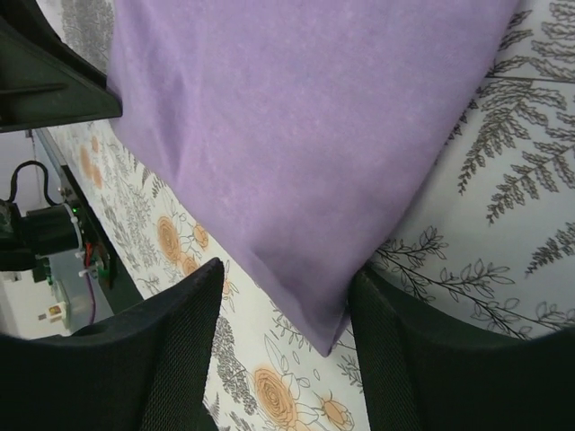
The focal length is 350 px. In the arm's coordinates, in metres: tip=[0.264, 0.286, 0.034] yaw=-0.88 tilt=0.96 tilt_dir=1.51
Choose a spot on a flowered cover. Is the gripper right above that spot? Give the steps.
Flowered cover: pixel (482, 249)
Going straight down, the gripper lands at: (294, 261)
Offset right in the picture ≈ 0.068 m
Offset up in the picture ≈ 0.020 m
Picture right, in the arm's axes = (cos(yaw), sin(yaw)) = (cos(-0.88), sin(-0.88)) = (0.637, -0.771)
Picture up, in the arm's axes = (-sin(yaw), cos(yaw)) = (0.771, 0.637)
Move = offset right × picture right + offset up × picture up = 0.068 × (0.637, -0.771) + 0.020 × (0.771, 0.637) = (0.059, -0.040) m
Goal = tip + move = (0.264, 0.286) + (0.059, -0.040) = (0.323, 0.246) m
Length of the move = √(0.059² + (-0.040)²) = 0.071 m
Lined up (within 0.02 m)? 0.071 ≥ 0.02, so no
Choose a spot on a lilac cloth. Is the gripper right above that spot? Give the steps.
Lilac cloth: pixel (294, 120)
Going straight down, the gripper lands at: (294, 261)
Offset right in the picture ≈ -0.004 m
Offset up in the picture ≈ 0.059 m
Picture right, in the arm's axes = (cos(yaw), sin(yaw)) = (cos(-0.88), sin(-0.88)) = (0.637, -0.771)
Picture up, in the arm's axes = (-sin(yaw), cos(yaw)) = (0.771, 0.637)
Move = offset right × picture right + offset up × picture up = -0.004 × (0.637, -0.771) + 0.059 × (0.771, 0.637) = (0.043, 0.041) m
Goal = tip + move = (0.264, 0.286) + (0.043, 0.041) = (0.307, 0.327) m
Length of the move = √(0.043² + 0.041²) = 0.059 m
Lined up (within 0.02 m)? 0.059 ≥ 0.02, so no
